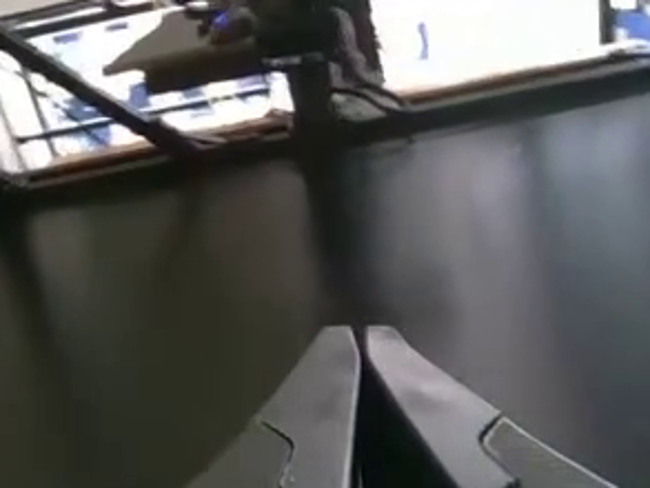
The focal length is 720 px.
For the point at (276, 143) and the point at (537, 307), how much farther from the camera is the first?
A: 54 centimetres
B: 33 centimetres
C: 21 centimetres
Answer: B
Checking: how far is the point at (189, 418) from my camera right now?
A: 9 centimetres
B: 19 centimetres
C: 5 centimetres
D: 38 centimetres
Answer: D
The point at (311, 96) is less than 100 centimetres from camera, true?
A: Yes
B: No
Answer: A
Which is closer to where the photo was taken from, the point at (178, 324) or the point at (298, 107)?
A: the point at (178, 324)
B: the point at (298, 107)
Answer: A
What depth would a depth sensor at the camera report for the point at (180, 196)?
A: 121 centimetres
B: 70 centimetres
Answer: B
